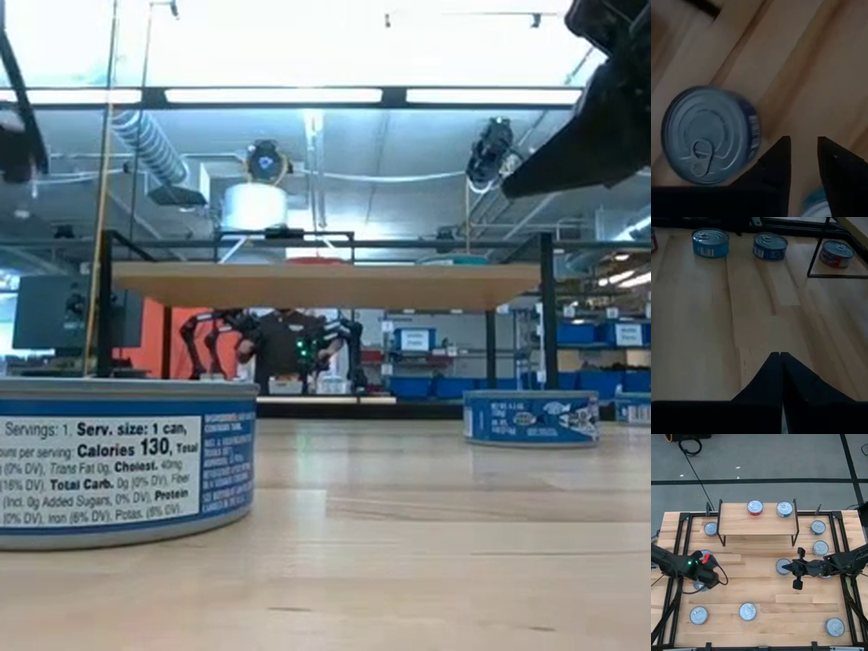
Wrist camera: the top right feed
From the hand's current position, the blue tin at (708, 135) is to the left.
